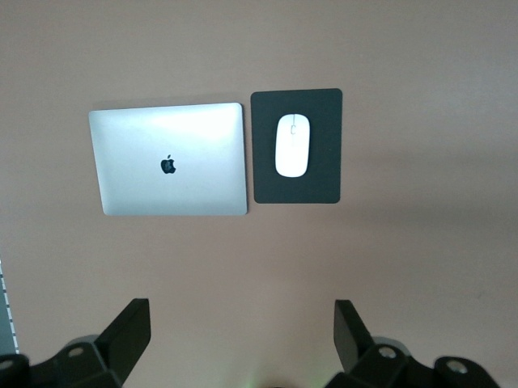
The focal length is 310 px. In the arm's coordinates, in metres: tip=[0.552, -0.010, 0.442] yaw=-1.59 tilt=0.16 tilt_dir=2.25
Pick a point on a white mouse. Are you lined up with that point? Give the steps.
White mouse: pixel (292, 145)
Spot straight below the gripper: (284, 186)
Offset right in the picture ≈ 0.016 m
Offset up in the picture ≈ 0.077 m
Picture right, in the arm's axes = (cos(yaw), sin(yaw)) = (cos(-1.59), sin(-1.59)) = (-0.019, -1.000)
Picture up, in the arm's axes = (-sin(yaw), cos(yaw)) = (1.000, -0.019)
Move = offset right × picture right + offset up × picture up = 0.016 × (-0.019, -1.000) + 0.077 × (1.000, -0.019) = (0.077, -0.017) m
New position = tip + move = (0.552, -0.010) + (0.077, -0.017) = (0.629, -0.027) m
Distance to move = √(0.077² + (-0.017)²) = 0.079 m
Lined up (within 0.02 m)? 0.079 ≥ 0.02, so no
